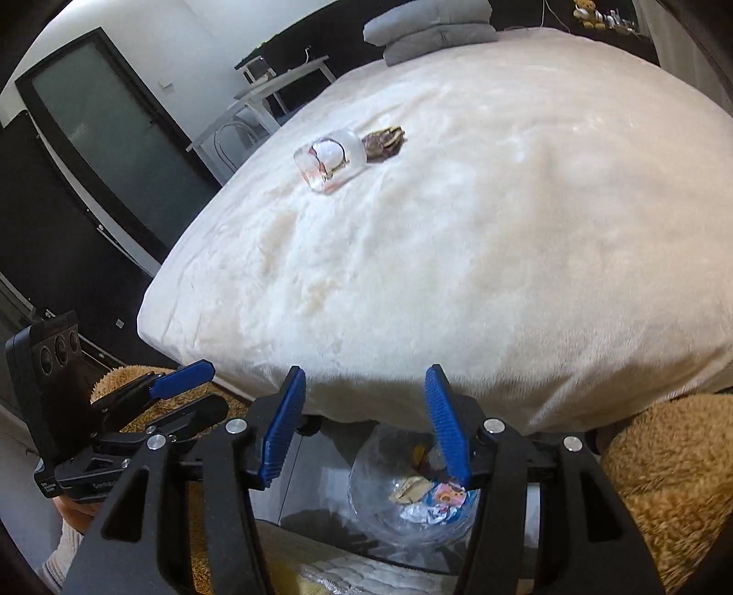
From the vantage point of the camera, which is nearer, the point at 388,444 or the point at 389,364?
the point at 389,364

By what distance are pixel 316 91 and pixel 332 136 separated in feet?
6.273

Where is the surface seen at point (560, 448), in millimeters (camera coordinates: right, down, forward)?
(59, 43, 60)

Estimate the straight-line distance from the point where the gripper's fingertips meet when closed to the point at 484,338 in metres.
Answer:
0.089

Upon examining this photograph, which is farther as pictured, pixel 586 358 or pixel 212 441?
pixel 586 358

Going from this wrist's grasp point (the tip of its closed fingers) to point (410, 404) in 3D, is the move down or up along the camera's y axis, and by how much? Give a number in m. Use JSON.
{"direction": "down", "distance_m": 0.048}

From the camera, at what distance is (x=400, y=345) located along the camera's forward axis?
7.88 inches

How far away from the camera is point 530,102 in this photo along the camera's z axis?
0.260 m

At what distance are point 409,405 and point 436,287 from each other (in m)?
0.103

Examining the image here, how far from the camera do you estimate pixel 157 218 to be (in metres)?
1.178

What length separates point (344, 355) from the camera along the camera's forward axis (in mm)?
223

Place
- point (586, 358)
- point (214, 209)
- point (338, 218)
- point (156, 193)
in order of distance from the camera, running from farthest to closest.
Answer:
point (156, 193) > point (214, 209) > point (338, 218) > point (586, 358)

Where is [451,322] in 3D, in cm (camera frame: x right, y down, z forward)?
(6.0, 1.3, 18.4)

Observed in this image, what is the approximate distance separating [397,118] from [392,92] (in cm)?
28.2

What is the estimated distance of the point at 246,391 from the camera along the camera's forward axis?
1.163 ft

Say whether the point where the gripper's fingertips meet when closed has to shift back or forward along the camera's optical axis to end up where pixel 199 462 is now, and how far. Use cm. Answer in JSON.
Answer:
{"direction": "back", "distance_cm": 6.9}

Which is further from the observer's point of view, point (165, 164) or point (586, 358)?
point (165, 164)

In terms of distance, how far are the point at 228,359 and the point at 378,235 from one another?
221mm

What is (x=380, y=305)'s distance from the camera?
0.717 ft

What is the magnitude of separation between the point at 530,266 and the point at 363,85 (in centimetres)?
105.6

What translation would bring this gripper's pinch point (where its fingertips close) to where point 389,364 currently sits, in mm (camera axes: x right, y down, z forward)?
(19, 8, 74)

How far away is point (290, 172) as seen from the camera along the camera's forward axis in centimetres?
43.6

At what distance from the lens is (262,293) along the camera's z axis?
30.2 centimetres

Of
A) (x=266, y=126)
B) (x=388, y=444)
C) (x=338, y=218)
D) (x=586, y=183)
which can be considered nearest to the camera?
(x=586, y=183)

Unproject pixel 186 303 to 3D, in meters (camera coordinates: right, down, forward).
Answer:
(-0.276, 0.000, 0.379)

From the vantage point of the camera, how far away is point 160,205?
118.4cm
